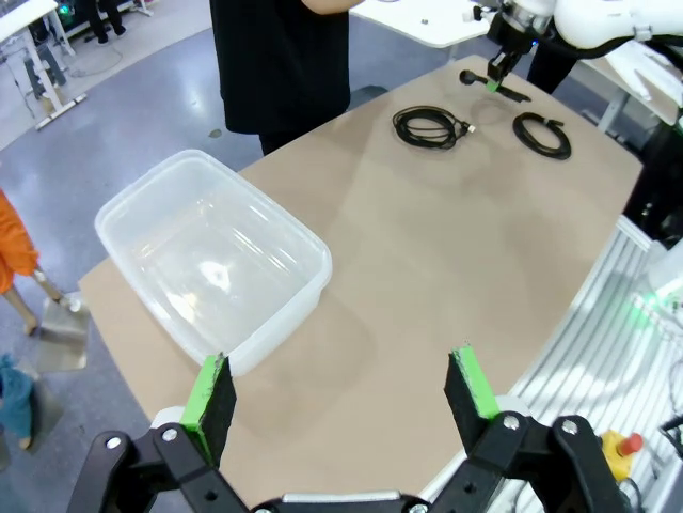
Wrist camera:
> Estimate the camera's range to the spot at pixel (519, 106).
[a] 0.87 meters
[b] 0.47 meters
[a] 0.87 meters
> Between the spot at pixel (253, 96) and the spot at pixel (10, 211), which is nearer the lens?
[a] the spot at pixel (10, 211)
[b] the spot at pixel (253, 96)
[b] the spot at pixel (253, 96)
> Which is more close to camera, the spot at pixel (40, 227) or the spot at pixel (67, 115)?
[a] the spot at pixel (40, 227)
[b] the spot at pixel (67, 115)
[a] the spot at pixel (40, 227)
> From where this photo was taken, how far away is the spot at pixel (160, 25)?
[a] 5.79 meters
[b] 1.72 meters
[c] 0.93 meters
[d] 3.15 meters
[d] 3.15 meters
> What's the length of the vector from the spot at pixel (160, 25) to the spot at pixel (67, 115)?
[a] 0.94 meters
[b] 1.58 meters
[b] 1.58 meters
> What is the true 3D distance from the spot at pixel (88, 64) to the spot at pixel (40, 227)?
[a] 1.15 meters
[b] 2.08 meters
[b] 2.08 meters
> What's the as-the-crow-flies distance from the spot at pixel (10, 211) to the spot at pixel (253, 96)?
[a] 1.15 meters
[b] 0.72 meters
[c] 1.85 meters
[a] 1.15 meters
